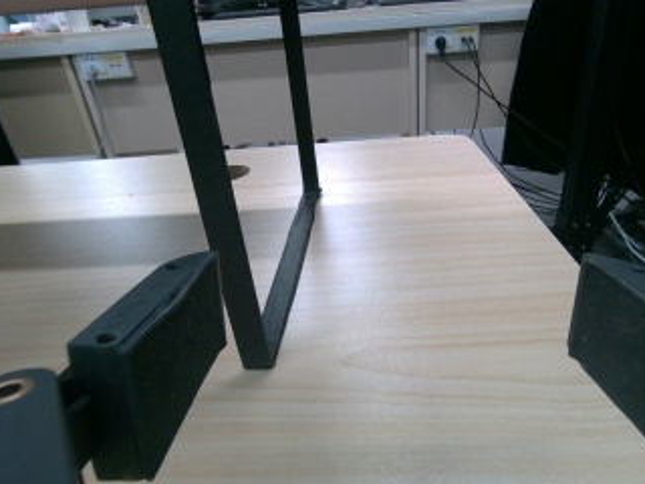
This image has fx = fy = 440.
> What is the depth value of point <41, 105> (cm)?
~111.5 cm
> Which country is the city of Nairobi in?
Kenya
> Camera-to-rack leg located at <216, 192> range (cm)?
~11.4 cm
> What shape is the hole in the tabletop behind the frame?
Round
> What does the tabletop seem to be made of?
Light wood or wood-look laminate
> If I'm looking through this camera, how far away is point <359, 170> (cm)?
~30.7 cm
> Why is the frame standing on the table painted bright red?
It isn't red; it's black.
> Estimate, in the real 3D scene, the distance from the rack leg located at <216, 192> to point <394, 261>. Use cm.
~10.3 cm
